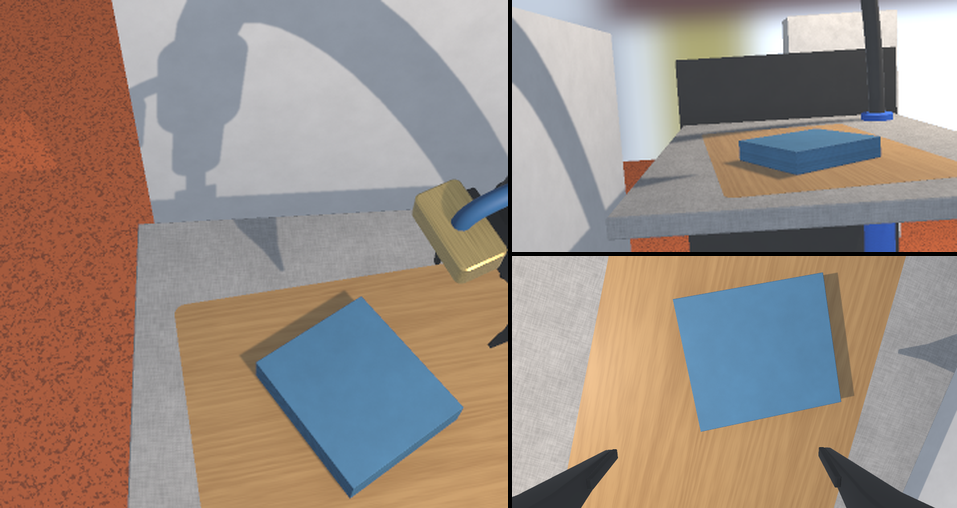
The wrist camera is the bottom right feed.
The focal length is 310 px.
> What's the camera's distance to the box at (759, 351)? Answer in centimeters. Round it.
40
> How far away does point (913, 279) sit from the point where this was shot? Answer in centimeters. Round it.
45
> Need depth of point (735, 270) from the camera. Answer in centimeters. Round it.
43
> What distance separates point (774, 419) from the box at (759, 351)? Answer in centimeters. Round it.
11
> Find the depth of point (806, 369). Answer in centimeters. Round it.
41
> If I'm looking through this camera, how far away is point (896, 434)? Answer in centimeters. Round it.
48
